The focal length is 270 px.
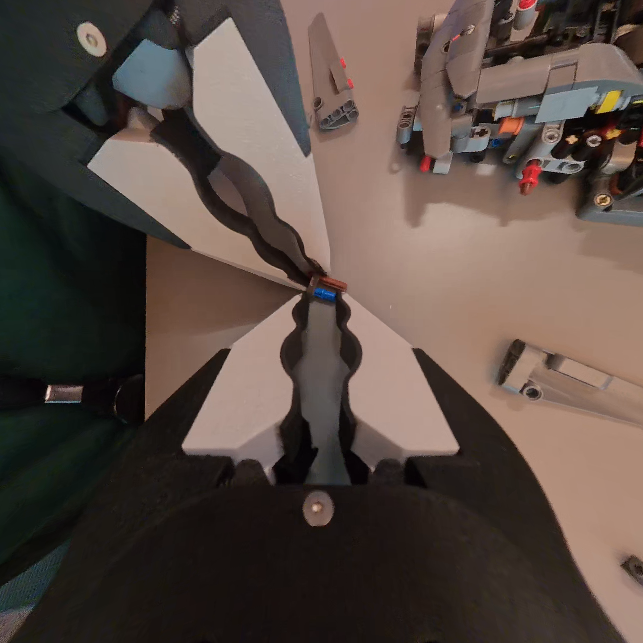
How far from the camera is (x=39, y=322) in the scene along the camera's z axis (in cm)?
12.9

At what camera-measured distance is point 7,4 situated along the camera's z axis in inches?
2.47

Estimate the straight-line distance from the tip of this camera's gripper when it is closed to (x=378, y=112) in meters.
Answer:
0.120

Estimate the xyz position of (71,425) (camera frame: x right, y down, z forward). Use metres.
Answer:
(-0.129, 0.054, 0.139)

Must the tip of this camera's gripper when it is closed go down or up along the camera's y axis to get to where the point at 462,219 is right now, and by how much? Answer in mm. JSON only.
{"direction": "up", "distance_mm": 41}

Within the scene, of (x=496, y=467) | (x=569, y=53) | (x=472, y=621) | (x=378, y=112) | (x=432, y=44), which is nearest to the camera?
(x=472, y=621)

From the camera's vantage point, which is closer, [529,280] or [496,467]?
[496,467]

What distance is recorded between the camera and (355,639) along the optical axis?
3.6cm

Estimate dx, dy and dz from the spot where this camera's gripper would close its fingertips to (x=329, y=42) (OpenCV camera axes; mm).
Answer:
(5, -167, 23)

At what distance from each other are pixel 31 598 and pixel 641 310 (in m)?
0.467

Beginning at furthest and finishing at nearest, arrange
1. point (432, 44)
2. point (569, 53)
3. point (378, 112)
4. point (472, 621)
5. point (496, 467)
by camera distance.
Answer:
point (378, 112) > point (432, 44) > point (569, 53) > point (496, 467) > point (472, 621)

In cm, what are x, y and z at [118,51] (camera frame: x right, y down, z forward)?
(-5.5, -7.4, 7.3)

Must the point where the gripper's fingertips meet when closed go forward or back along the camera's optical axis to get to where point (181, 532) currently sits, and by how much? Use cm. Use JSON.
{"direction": "back", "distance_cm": 10.6}

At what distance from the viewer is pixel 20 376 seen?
123 millimetres

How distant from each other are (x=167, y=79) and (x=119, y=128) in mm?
24

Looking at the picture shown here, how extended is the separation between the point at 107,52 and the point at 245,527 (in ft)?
0.386

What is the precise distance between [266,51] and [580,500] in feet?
0.696

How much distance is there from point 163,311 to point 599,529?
25.4 centimetres

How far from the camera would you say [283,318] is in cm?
10.9

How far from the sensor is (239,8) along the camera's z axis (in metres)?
0.072

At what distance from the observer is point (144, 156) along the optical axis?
9.0 centimetres

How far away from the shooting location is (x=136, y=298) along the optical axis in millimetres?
179

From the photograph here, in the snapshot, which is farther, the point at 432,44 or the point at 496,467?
the point at 432,44

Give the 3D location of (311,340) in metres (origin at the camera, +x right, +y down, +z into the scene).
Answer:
(-0.006, 0.011, 0.156)

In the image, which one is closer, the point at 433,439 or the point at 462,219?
the point at 433,439

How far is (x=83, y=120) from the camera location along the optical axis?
3.33 inches

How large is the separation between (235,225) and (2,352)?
0.115 metres
